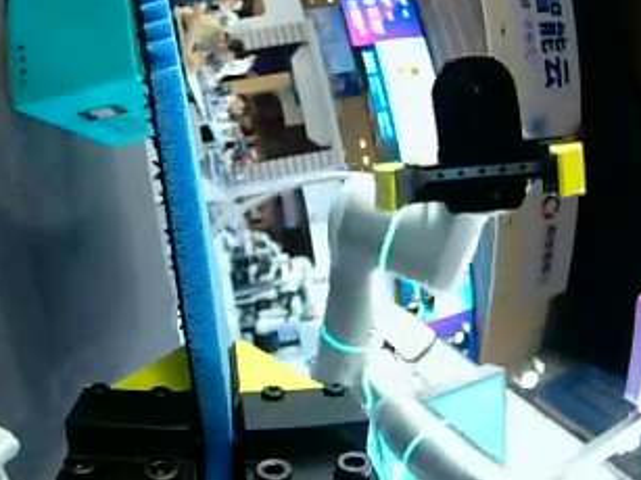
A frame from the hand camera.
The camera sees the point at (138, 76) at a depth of 15 in.
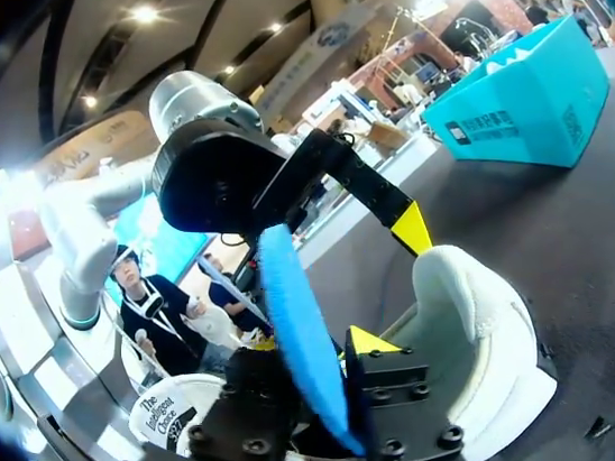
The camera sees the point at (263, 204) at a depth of 6 in.
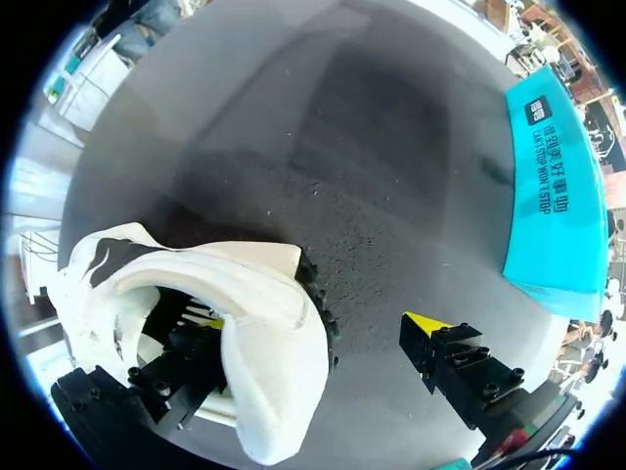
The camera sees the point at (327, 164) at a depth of 6 in.
